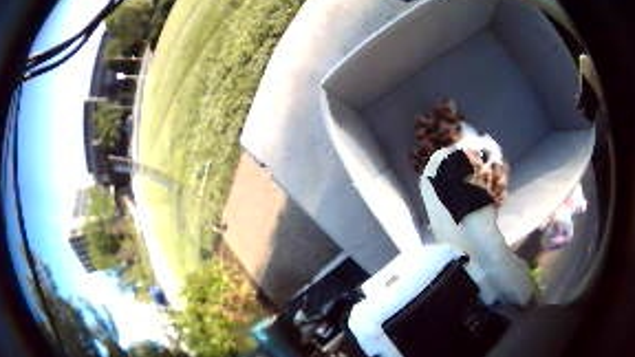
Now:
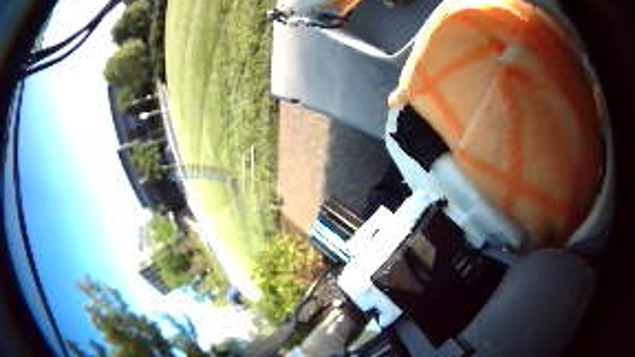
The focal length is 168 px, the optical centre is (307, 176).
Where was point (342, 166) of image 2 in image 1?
[297, 219]
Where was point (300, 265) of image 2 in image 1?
[232, 298]
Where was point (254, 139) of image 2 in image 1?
[213, 154]
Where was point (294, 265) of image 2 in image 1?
[225, 297]
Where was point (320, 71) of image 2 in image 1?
[307, 155]
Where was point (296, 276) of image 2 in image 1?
[225, 308]
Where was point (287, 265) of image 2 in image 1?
[218, 295]
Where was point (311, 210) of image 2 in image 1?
[255, 249]
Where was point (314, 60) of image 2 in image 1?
[304, 136]
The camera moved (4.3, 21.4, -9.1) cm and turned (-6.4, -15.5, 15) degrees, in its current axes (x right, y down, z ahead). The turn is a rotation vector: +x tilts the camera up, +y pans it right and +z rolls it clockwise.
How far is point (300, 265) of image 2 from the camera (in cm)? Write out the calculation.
Match in image 1: (232, 298)
Lens distortion: too large to triangulate
Estimated depth ≈ 188.1 cm
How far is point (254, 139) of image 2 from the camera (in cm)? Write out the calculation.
Match in image 1: (213, 154)
Lens distortion: too large to triangulate
Estimated depth ≈ 193.7 cm
